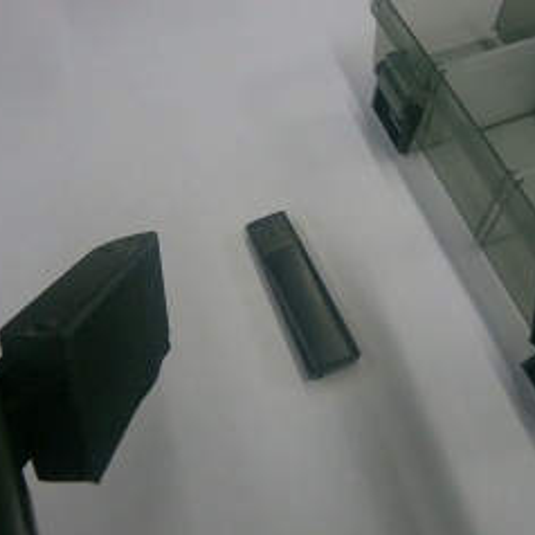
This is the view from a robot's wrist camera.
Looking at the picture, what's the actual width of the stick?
About 1.7 cm
